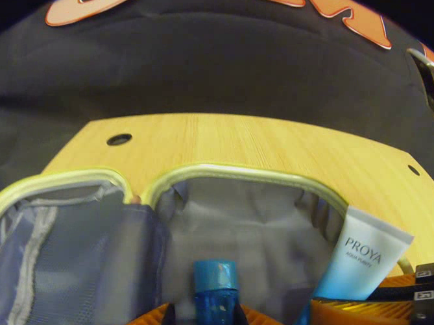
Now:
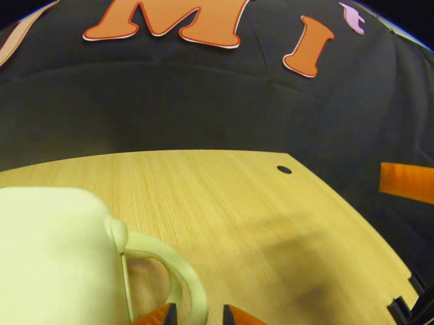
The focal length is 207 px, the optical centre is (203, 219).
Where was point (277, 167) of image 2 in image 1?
[408, 166]
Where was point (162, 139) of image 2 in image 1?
[319, 111]
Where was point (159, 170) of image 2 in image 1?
[315, 142]
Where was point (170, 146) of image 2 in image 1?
[324, 120]
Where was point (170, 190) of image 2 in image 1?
[334, 166]
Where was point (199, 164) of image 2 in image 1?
[349, 146]
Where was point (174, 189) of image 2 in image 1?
[336, 166]
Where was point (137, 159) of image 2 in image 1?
[288, 126]
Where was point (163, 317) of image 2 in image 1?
on the gripper
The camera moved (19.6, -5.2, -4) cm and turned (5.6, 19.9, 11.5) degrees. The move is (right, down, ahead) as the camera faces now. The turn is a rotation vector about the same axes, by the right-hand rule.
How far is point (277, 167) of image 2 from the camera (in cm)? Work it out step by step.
Same point in image 1: (408, 166)
Lens distortion: too large to triangulate
Estimated depth ≈ 67.9 cm
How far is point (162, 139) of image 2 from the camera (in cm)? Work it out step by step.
Same point in image 1: (319, 111)
Lens distortion: too large to triangulate
Estimated depth ≈ 55.3 cm
